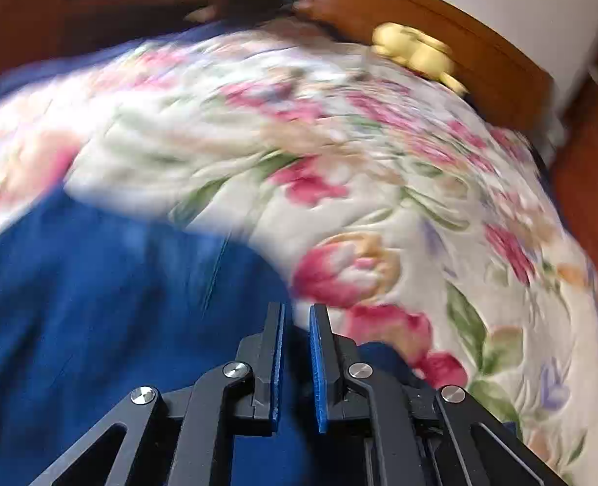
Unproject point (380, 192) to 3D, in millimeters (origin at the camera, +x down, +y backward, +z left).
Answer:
(-71, -411, -114)

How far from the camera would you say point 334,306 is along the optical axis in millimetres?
255

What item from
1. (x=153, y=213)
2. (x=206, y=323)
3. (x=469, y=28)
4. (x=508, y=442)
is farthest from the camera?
(x=469, y=28)

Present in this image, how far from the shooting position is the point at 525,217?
554 mm

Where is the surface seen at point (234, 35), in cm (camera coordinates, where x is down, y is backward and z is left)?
(-70.7, -84.2, 22.0)

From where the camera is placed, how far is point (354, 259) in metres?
0.301

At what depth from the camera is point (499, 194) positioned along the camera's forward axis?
59.2 centimetres

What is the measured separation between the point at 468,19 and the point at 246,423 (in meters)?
1.717

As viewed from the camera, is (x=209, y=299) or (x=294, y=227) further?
(x=294, y=227)

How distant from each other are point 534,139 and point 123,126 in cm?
171.3

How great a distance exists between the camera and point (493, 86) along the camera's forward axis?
1.116 metres

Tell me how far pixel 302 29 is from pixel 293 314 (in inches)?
52.61

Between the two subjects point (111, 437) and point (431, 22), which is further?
point (431, 22)

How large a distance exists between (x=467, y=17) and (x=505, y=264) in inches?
54.98

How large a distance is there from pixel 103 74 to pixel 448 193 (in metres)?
0.707

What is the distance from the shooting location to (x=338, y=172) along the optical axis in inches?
16.28

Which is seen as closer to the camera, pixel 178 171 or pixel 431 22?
pixel 178 171

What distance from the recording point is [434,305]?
0.963 ft

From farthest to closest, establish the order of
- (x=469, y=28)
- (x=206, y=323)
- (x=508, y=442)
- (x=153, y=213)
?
(x=469, y=28)
(x=153, y=213)
(x=206, y=323)
(x=508, y=442)

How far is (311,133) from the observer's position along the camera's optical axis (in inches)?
18.76

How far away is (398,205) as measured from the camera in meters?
0.399

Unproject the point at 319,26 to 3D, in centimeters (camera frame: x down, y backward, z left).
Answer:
(-104.2, -118.3, -10.0)

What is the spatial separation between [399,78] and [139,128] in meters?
1.022
